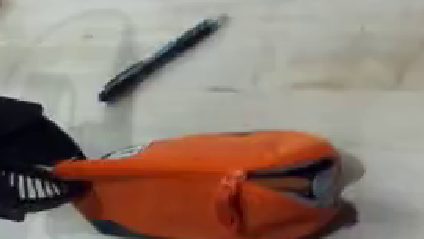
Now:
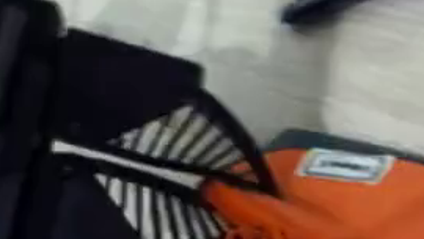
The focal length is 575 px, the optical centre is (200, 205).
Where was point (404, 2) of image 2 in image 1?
[156, 79]
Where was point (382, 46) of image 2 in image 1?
[150, 102]
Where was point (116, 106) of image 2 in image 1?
out of view
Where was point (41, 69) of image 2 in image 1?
out of view
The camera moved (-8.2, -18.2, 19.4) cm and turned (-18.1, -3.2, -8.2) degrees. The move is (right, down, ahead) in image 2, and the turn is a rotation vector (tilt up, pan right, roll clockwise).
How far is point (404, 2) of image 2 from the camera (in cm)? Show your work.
Match in image 1: (156, 79)
Lens distortion: small
Without the rotation = (156, 79) rotated by (18.1, 3.2, 8.2) degrees = (220, -136)
Parallax in x = 220 − 404 = -184 px
Pixels from centre = 220 − 200 = 20 px
Depth = (focal length × move right − pixels from centre × move ahead) / parallax = (575 × (-8.2) − 20 × 19.4) / (-184) = (-4715 − 388) / (-184) = -5103 / (-184) = 27.7 cm
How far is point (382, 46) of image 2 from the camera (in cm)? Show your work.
Match in image 1: (150, 102)
Lens distortion: small
Without the rotation = (150, 102) rotated by (18.1, 3.2, 8.2) degrees = (209, -108)
Parallax in x = 209 − 382 = -173 px
Pixels from centre = 209 − 200 = 9 px
Depth = (focal length × move right − pixels from centre × move ahead) / parallax = (575 × (-8.2) − 9 × 19.4) / (-173) = (-4715 − 174.6) / (-173) = -4889.6 / (-173) = 28.3 cm
